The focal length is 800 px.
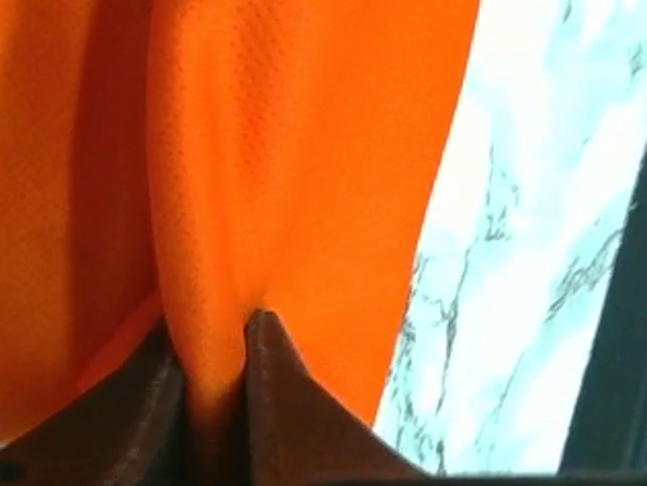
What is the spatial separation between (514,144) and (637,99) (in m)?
0.06

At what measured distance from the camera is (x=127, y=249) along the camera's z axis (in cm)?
12.7

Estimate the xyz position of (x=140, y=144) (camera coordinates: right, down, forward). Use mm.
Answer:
(-29, -16, 125)

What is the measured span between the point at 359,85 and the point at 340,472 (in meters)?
0.08

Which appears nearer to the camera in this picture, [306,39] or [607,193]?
[306,39]

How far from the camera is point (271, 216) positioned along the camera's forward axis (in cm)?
12.2

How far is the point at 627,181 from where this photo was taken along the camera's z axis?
0.27 meters

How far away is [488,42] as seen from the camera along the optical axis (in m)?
0.20

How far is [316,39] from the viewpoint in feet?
0.39

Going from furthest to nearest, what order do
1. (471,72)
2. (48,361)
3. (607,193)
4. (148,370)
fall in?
(607,193), (471,72), (48,361), (148,370)

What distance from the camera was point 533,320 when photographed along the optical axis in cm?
25.0

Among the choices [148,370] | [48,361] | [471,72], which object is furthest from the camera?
[471,72]

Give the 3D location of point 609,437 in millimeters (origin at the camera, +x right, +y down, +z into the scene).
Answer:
(105, 72, 306)

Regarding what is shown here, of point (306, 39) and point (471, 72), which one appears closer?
point (306, 39)

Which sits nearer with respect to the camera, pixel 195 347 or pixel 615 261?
pixel 195 347

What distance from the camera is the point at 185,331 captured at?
4.36 inches

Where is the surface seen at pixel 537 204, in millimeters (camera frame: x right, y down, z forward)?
(60, -11, 233)

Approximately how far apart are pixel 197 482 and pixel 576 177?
0.17m

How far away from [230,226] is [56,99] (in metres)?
0.04

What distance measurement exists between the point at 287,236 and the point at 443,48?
0.05 metres

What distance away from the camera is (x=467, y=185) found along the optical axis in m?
0.21

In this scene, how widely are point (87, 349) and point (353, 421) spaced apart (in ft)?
0.19

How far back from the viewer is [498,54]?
0.668ft
